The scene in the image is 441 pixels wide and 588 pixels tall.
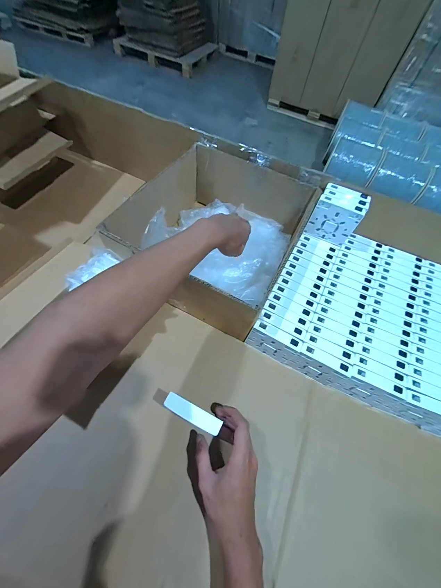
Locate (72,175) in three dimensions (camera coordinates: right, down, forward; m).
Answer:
(-0.426, -0.340, 0.674)

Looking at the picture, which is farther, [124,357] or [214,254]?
[214,254]

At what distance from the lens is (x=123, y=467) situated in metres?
0.366

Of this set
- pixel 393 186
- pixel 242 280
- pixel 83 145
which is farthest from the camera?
pixel 393 186

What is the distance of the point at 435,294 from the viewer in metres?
0.462

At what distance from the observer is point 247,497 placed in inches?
11.67

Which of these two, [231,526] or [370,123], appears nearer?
[231,526]

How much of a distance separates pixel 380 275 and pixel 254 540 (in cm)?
48.2

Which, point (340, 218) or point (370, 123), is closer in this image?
point (340, 218)

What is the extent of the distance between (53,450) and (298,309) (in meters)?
0.447

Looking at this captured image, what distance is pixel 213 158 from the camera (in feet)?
1.796

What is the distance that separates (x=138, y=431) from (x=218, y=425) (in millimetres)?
159

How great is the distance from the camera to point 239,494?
0.294 meters

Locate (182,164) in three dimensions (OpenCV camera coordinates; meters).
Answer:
(-0.087, -0.293, 0.529)

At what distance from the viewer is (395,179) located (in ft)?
5.484

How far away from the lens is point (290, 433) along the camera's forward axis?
40.1 cm

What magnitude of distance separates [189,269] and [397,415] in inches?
17.56

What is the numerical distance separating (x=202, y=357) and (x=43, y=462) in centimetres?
27.7

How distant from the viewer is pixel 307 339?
0.398m

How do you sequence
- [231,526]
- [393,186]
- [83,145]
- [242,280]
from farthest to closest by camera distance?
[393,186]
[83,145]
[242,280]
[231,526]

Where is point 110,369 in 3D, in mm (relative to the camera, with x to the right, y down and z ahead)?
(-194, 133, 412)

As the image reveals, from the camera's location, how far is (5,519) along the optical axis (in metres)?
0.300

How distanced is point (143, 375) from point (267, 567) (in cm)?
31.9
